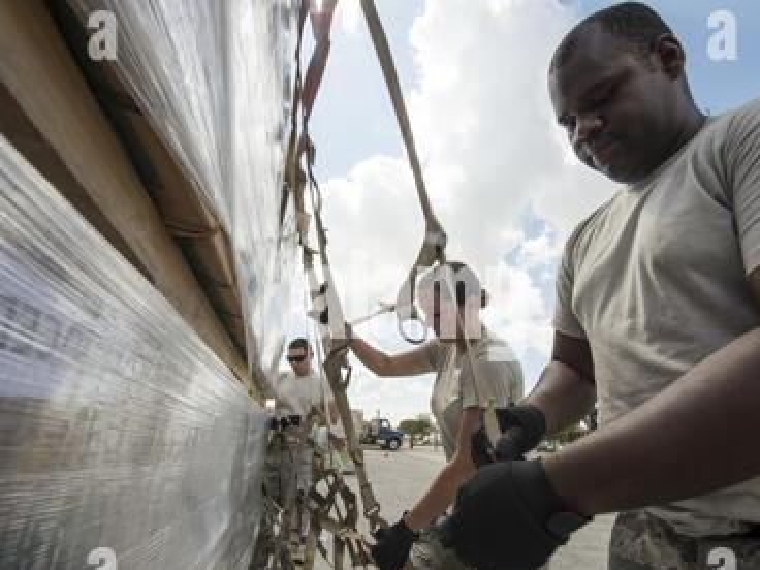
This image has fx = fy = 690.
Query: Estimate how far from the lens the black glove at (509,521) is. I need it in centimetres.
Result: 95.9 centimetres
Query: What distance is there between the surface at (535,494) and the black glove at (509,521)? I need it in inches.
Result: 2.2 inches
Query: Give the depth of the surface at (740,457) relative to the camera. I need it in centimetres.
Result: 85.8 centimetres
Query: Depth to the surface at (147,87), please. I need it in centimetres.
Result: 87.8 centimetres
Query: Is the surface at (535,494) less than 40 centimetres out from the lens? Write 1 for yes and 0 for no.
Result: 0
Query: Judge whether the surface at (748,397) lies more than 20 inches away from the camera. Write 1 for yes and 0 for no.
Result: 1
